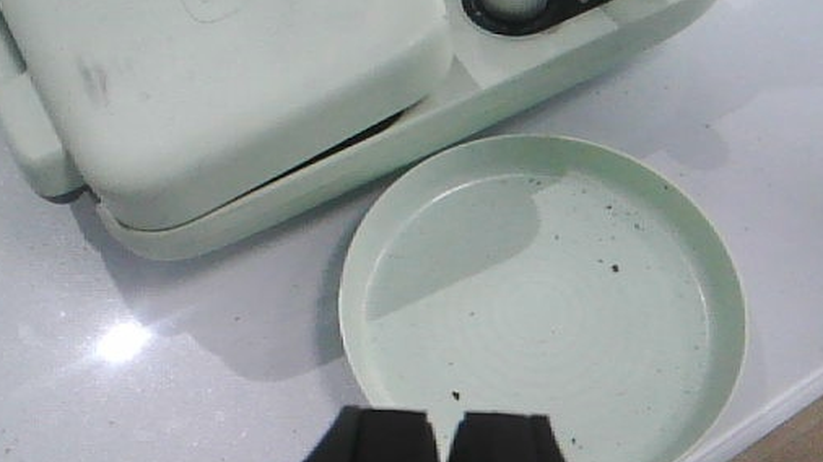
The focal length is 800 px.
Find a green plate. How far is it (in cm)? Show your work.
Pixel: (531, 274)
Edge pixels: (349, 247), (741, 362)
Apparent size = √((741 − 349)² + (362 − 247)²) = 409 px
Physical size ≈ 18.4 cm
Distance from the camera = focal length × physical size / apparent size = 800 × 18.4 / 409 = 36.0 cm
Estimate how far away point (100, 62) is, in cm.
32.2
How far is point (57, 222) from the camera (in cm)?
40.1
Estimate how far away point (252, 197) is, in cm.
33.9
